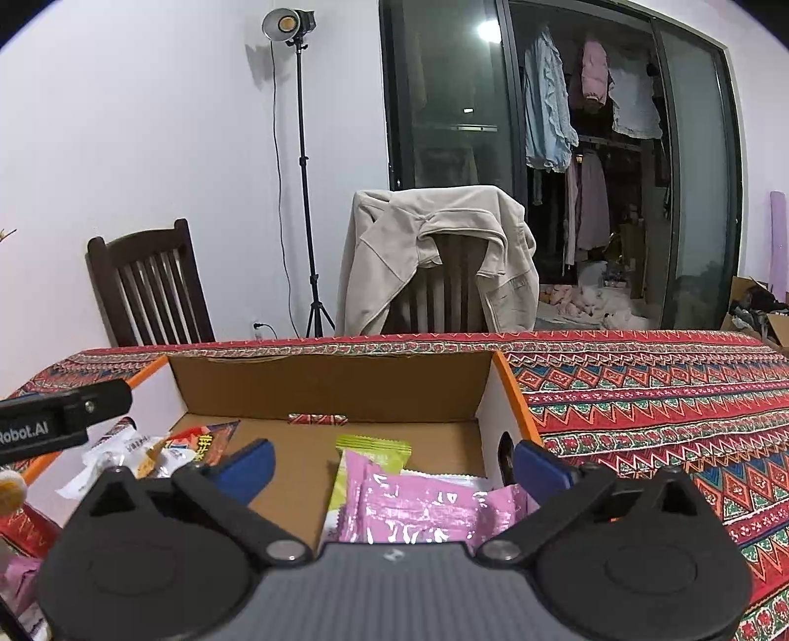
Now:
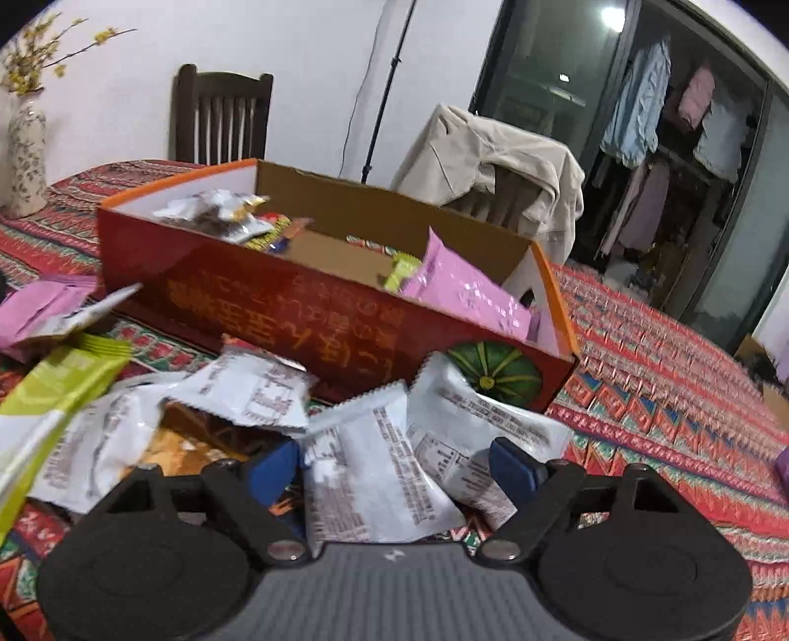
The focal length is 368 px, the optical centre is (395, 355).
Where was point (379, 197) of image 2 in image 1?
[306, 363]
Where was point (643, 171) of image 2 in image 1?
[575, 168]
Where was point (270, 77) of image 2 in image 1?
[183, 221]
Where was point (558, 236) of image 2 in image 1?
[521, 280]
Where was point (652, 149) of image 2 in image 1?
[575, 144]
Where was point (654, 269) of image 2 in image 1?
[621, 257]
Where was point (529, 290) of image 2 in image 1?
[504, 433]
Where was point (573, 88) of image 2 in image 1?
[480, 116]
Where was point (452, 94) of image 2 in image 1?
[368, 169]
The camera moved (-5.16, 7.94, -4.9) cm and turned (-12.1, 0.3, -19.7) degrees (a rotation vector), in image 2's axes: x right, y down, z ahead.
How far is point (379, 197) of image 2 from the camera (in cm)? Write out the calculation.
In image 1: (306, 363)
Lens distortion: too large to triangulate
Estimated depth ≈ 35.3 cm
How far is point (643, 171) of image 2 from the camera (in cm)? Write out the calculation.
In image 1: (575, 168)
Lens distortion: too large to triangulate
Estimated depth ≈ 219.8 cm
